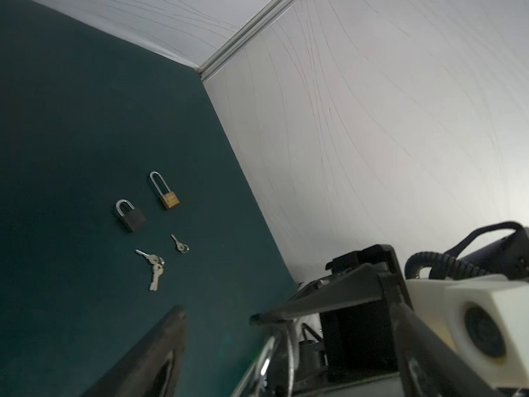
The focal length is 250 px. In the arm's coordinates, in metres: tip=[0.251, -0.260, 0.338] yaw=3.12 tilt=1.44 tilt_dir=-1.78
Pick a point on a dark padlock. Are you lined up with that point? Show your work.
Dark padlock: at (131, 215)
Spot straight below the gripper: left of the picture
Gap right in the picture ≈ 0.019 m
Gap up in the picture ≈ 0.236 m
Picture right, in the arm's axes = (cos(yaw), sin(yaw)) = (cos(3.12), sin(3.12)) = (-1.000, 0.022)
Picture up, in the arm's axes = (-sin(yaw), cos(yaw)) = (-0.022, -1.000)
Move = gap right × picture right + gap up × picture up = 0.019 × (-1.000, 0.022) + 0.236 × (-0.022, -1.000) = (-0.024, -0.236) m
New position = tip + move = (0.251, -0.260) + (-0.024, -0.236) = (0.227, -0.496) m
Distance to move = √((-0.024)² + (-0.236)²) = 0.237 m
Lined up (within 0.02 m)? 0.237 ≥ 0.02, so no
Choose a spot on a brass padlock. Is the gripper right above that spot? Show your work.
Brass padlock: at (167, 196)
Spot straight below the gripper: left of the picture
Gap right in the picture ≈ 0.055 m
Gap up in the picture ≈ 0.309 m
Picture right, in the arm's axes = (cos(yaw), sin(yaw)) = (cos(3.12), sin(3.12)) = (-1.000, 0.022)
Picture up, in the arm's axes = (-sin(yaw), cos(yaw)) = (-0.022, -1.000)
Move = gap right × picture right + gap up × picture up = 0.055 × (-1.000, 0.022) + 0.309 × (-0.022, -1.000) = (-0.062, -0.308) m
New position = tip + move = (0.251, -0.260) + (-0.062, -0.308) = (0.189, -0.568) m
Distance to move = √((-0.062)² + (-0.308)²) = 0.314 m
Lined up (within 0.02 m)? 0.314 ≥ 0.02, so no
